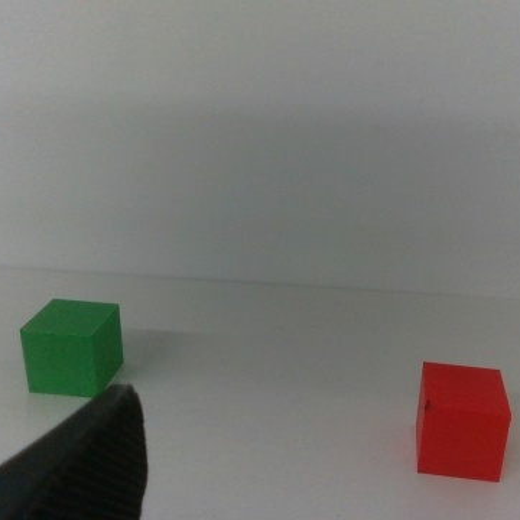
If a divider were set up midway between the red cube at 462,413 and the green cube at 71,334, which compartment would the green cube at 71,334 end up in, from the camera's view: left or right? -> left
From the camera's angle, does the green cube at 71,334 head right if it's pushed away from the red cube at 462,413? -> no
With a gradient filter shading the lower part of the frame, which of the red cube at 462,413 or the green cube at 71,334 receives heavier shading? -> the red cube
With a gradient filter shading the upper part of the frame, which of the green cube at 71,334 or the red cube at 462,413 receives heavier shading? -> the green cube
